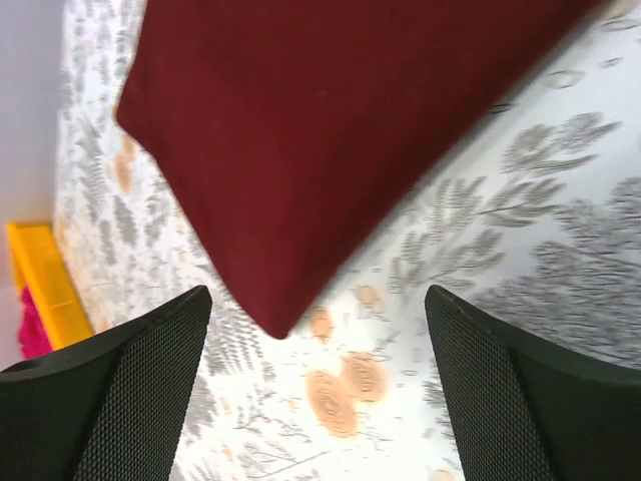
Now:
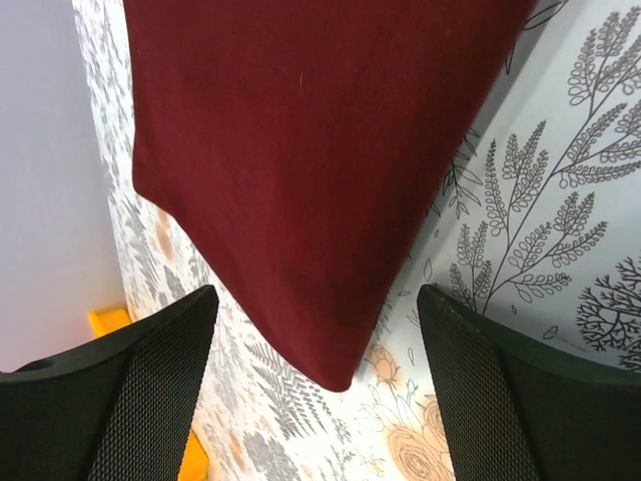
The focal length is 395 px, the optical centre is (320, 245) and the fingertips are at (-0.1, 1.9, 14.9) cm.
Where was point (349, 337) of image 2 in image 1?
[302, 297]
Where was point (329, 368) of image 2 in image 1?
[276, 318]
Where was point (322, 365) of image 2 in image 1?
[271, 315]
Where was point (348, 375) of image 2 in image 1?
[288, 327]
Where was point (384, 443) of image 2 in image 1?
[304, 385]
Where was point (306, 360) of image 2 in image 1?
[259, 309]
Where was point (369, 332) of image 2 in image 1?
[315, 296]
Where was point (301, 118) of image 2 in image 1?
[311, 122]
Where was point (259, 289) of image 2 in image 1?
[230, 243]
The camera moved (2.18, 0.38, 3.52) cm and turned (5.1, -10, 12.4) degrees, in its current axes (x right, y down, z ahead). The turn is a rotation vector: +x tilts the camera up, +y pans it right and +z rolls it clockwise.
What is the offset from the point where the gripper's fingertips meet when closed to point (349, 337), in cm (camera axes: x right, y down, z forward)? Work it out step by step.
Match in image 1: (302, 297)
Lens distortion: small
Without the rotation = (302, 297) rotated by (-5.1, 10, -12.4) degrees = (387, 329)
Parallax in x = 387 - 349 = 38 px
Pixels from centre = 387 - 320 = 67 px
Depth = (focal length * move right - pixels from centre * move ahead) / parallax = (395 * 2.18 - 67 * 3.52) / 38 = (861.1 - 235.84) / 38 = 625.26 / 38 = 16.5 cm
Right of the camera = (x - centre x) * depth / focal length = (349 - 320) * 16.5 / 395 = 1.2 cm
Down from the camera = (y - centre y) * depth / focal length = (337 - 245) * 16.5 / 395 = 3.8 cm
Offset = (right, down, depth) - fingertips = (1.2, 3.8, 16.5) - (-0.1, 1.9, 14.9) = (1.3, 1.9, 1.6) cm
Between the fingers? no
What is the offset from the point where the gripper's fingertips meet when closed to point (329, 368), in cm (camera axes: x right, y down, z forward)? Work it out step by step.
Match in image 1: (276, 318)
Lens distortion: small
Without the rotation = (276, 318) rotated by (-5.1, 10, -12.4) degrees = (365, 355)
Parallax in x = 365 - 329 = 36 px
Pixels from centre = 365 - 320 = 45 px
Depth = (focal length * move right - pixels from centre * move ahead) / parallax = (395 * 2.18 - 45 * 3.52) / 36 = (861.1 - 158.4) / 36 = 702.7 / 36 = 19.5 cm
Right of the camera = (x - centre x) * depth / focal length = (329 - 320) * 19.5 / 395 = 0.4 cm
Down from the camera = (y - centre y) * depth / focal length = (368 - 245) * 19.5 / 395 = 6.1 cm
Offset = (right, down, depth) - fingertips = (0.4, 6.1, 19.5) - (-0.1, 1.9, 14.9) = (0.5, 4.2, 4.6) cm
Between the fingers? no
